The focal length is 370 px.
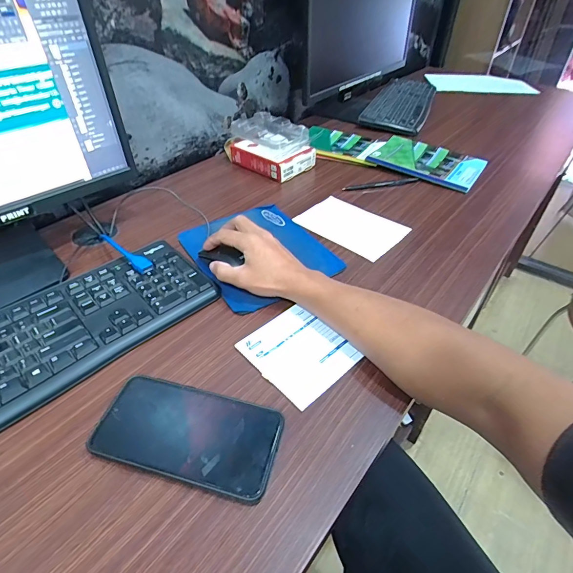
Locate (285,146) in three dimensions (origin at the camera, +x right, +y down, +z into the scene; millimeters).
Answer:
(-1, -265, 697)

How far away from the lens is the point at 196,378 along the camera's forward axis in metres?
0.384

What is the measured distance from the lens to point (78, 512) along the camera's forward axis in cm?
29.1

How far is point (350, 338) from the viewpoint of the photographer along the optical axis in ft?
1.295

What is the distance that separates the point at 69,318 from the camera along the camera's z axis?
420 mm

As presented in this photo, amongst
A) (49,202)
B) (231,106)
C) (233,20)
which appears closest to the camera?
(49,202)

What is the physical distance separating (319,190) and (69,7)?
443 millimetres

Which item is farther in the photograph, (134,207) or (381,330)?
(134,207)

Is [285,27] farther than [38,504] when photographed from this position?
Yes

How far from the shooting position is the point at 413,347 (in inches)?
13.57

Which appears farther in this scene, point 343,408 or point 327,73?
point 327,73

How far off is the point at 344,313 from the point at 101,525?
0.280 m

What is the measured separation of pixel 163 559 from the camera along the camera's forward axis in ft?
0.884

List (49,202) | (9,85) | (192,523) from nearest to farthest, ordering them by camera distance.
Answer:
(192,523)
(9,85)
(49,202)

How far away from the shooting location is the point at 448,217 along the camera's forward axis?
618 mm

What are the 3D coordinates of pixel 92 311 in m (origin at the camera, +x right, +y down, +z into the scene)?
(-0.228, 0.029, 0.431)

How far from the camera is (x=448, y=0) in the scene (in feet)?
4.492

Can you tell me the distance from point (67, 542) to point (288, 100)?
0.987 metres

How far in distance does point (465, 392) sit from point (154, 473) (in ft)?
0.901

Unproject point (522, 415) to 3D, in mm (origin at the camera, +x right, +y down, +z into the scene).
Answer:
(187, 102, 290)

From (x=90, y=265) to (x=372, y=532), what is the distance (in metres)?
0.533

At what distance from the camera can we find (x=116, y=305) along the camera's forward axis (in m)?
0.438

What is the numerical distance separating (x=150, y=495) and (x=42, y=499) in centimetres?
8.8
